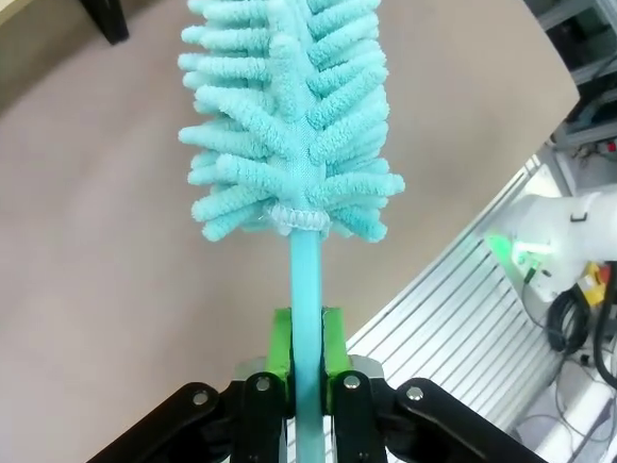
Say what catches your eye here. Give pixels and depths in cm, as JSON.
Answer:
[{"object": "turquoise duster", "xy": [292, 111], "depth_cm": 10.8}]

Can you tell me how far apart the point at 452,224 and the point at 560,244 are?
0.864 ft

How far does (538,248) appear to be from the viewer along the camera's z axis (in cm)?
60.5

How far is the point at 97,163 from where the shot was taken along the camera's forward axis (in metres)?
0.35

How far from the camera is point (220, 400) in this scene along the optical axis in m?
0.10

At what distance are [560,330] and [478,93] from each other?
562 millimetres

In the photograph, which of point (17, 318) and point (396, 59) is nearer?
point (17, 318)

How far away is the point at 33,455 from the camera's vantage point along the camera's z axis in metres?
0.32

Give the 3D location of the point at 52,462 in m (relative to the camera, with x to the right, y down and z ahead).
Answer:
(-0.303, 0.274, 0.326)

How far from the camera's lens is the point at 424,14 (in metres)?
0.47

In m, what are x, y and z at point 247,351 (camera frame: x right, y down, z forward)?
(-0.065, 0.129, 0.396)

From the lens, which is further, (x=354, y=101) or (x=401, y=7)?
(x=401, y=7)

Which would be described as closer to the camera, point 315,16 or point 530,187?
point 315,16

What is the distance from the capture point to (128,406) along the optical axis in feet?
1.17

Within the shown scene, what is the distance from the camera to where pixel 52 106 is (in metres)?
0.34

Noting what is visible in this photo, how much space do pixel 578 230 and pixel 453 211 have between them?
0.26 meters

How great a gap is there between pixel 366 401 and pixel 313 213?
0.06 meters

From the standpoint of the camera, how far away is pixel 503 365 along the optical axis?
26.20 inches
